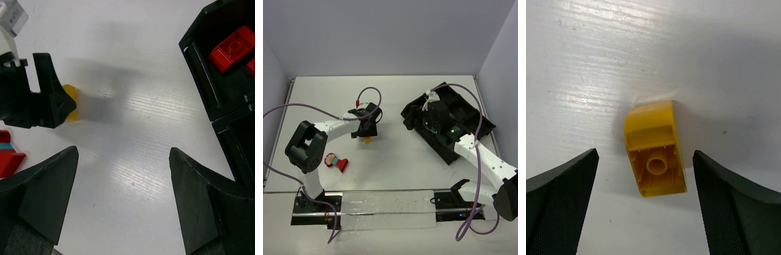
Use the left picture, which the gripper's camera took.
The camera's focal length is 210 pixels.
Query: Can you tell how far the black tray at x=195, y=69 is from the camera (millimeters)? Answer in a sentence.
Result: Along the camera's viewing axis, the black tray at x=195, y=69 is 273 millimeters out.
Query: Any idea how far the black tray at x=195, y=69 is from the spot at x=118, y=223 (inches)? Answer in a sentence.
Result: A string stretched from the black tray at x=195, y=69 to the spot at x=118, y=223 would measure 10.3 inches.
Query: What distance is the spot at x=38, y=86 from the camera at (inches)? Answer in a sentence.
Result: The spot at x=38, y=86 appears at a camera distance of 17.1 inches.
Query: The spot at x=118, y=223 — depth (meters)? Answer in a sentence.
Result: In this image, the depth of the spot at x=118, y=223 is roughly 0.337 meters.
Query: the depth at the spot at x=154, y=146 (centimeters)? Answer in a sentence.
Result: The spot at x=154, y=146 is at a depth of 32.3 centimeters.
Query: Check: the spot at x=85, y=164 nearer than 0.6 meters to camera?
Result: Yep.
